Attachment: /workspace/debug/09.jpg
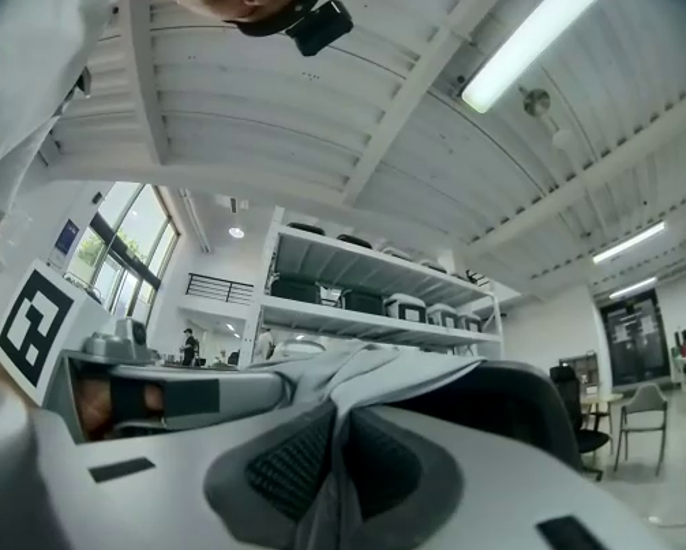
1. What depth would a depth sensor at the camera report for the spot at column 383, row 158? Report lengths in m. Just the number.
1.77
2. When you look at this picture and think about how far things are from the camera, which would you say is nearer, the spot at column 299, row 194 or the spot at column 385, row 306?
spot at column 385, row 306
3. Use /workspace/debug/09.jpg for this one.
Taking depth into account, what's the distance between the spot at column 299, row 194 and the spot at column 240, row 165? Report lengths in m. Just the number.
0.67
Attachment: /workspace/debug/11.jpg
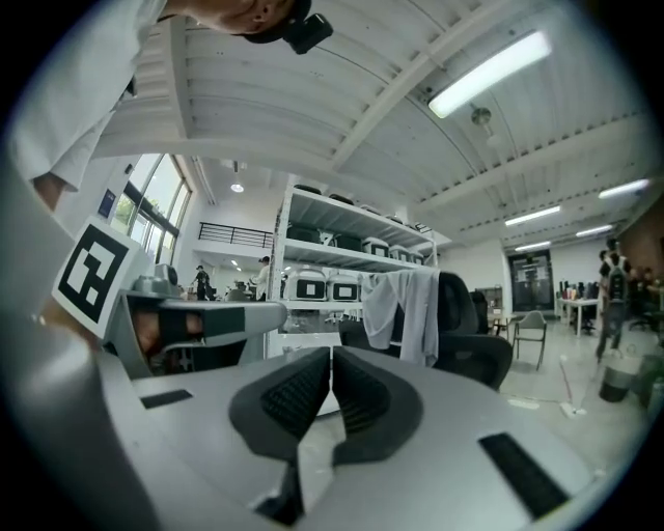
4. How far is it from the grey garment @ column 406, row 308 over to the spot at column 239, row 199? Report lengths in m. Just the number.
7.87
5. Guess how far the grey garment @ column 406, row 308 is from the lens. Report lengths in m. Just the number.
0.31
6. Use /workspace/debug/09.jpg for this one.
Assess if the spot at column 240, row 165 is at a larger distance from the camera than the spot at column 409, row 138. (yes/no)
Yes
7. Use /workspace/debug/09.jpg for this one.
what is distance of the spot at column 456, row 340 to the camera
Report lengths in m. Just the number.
1.53
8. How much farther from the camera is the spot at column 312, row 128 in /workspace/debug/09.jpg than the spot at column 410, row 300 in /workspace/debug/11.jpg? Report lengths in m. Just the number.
1.24
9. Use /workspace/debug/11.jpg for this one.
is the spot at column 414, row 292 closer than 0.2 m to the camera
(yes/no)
No
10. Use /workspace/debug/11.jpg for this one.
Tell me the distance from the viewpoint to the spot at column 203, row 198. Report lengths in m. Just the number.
5.35
